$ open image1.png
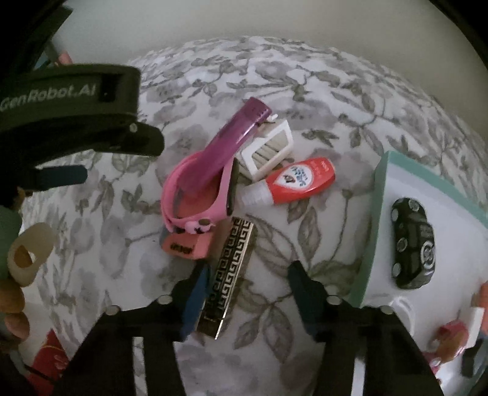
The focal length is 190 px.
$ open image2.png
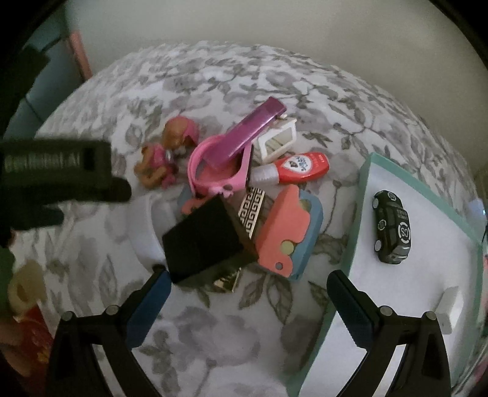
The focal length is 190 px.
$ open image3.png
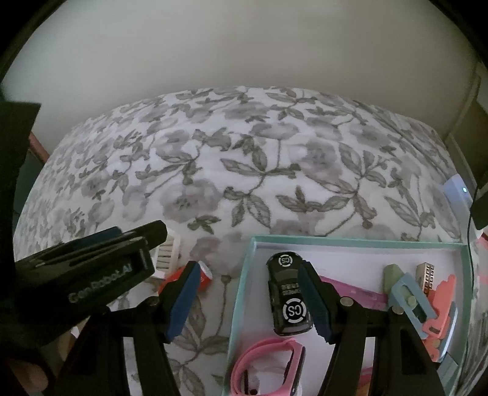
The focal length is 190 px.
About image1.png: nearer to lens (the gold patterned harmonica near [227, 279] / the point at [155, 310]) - the point at [155, 310]
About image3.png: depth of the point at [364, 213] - 18.2 cm
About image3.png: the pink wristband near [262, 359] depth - 11.8 cm
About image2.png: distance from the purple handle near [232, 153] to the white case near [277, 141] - 5.3 cm
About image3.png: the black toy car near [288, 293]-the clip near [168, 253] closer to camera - the black toy car
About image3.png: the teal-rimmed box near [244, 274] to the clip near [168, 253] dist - 9.1 cm
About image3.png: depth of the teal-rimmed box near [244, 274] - 14.3 cm
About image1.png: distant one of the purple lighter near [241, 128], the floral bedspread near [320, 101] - the floral bedspread
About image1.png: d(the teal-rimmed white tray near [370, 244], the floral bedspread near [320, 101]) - 16.9 cm
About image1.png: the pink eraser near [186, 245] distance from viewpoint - 11.8 cm
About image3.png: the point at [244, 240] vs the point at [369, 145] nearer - the point at [244, 240]
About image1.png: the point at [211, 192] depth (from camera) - 12.1 cm
